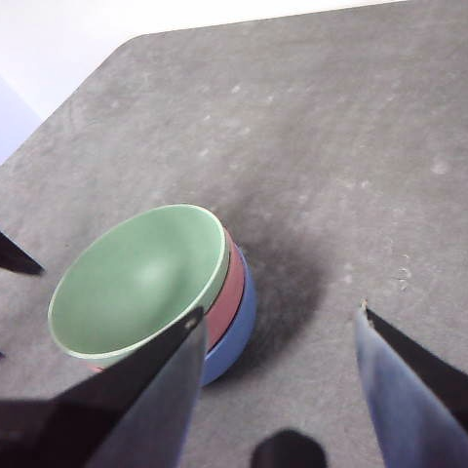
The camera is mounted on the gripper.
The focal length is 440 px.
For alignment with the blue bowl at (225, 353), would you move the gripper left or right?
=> Left.
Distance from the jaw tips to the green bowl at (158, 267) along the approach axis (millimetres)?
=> 275 mm.
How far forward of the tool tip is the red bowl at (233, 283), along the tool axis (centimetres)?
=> 18.9 cm.
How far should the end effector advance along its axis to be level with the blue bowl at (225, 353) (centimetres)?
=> 17.3 cm.
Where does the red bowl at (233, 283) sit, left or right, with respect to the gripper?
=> Left.
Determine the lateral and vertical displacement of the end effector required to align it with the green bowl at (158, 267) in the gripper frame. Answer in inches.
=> Left 4.7 in, then down 4.6 in.
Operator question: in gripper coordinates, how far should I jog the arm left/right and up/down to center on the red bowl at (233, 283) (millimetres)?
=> Left 37 mm, then down 88 mm.
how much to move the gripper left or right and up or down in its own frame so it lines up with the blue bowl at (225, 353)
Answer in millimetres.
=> Left 44 mm, then down 142 mm.
